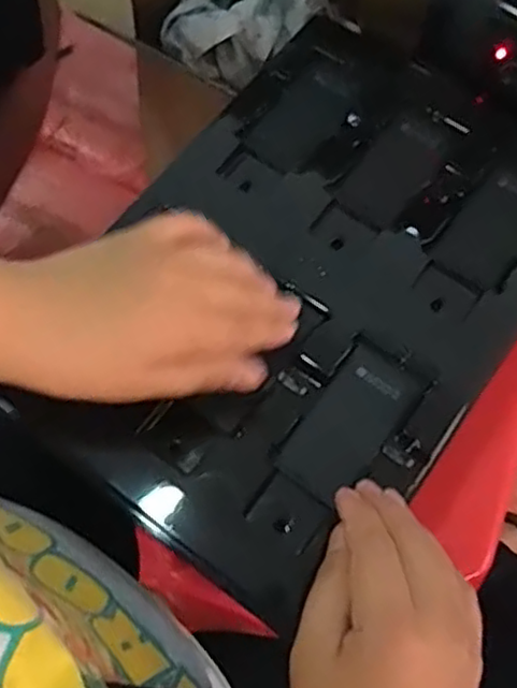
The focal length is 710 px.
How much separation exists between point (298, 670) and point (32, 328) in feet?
0.575

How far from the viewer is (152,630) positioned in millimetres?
355

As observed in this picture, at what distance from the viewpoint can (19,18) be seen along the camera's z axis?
0.742 metres

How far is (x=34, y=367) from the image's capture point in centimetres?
30.6

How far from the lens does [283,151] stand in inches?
17.71

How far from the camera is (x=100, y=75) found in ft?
4.300

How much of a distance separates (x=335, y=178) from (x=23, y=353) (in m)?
0.232

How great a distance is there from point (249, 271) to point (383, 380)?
0.098 m

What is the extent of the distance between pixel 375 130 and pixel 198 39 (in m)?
0.476

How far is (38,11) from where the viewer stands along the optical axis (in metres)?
0.751

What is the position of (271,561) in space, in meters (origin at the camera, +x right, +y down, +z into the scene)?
(0.007, 0.111, 0.364)

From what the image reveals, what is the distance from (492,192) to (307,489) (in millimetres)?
218

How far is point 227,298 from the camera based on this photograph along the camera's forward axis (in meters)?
0.343

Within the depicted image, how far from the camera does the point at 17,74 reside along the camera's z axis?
0.752 meters

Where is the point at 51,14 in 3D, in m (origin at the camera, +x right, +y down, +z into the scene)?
(-0.220, -0.351, 0.764)

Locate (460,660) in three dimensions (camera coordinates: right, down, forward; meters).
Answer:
(0.078, 0.121, 0.272)

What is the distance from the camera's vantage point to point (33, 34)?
29.80 inches

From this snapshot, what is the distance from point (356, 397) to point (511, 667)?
254mm
